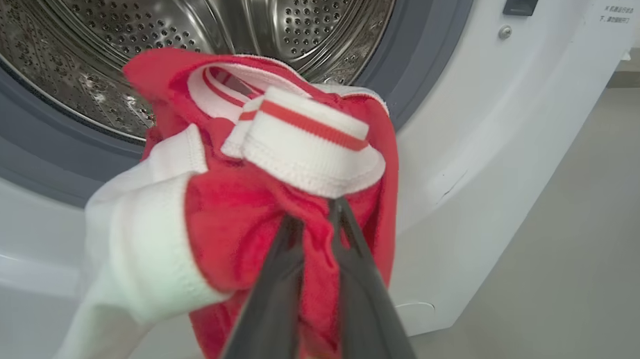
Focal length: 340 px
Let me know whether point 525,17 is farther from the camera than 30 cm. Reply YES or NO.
NO.
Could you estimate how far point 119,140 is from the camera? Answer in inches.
Roughly 10.2 in.
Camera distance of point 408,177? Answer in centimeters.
Roughly 28.2 cm.
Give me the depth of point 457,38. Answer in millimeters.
Roughly 201 mm.
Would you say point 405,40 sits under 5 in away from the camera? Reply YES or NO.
NO.
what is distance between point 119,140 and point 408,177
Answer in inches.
Roughly 9.1 in.
